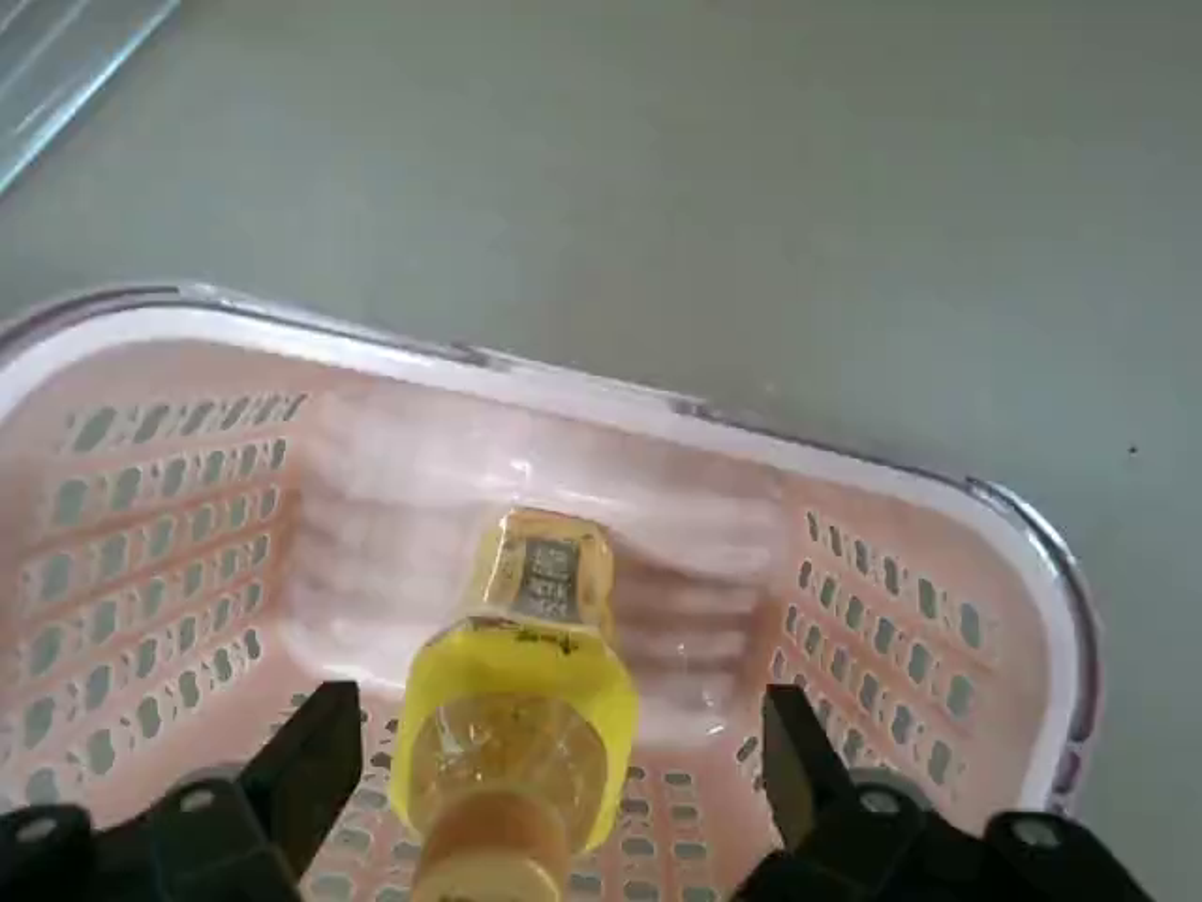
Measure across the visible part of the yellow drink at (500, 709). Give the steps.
True span ≈ 5.7 cm
Endpoints: (407, 694), (633, 731)
Span in the image = √((633 - 407)² + (731 - 694)²) = 229 px
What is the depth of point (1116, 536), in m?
0.369
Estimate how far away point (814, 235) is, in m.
0.339
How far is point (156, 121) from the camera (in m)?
0.318
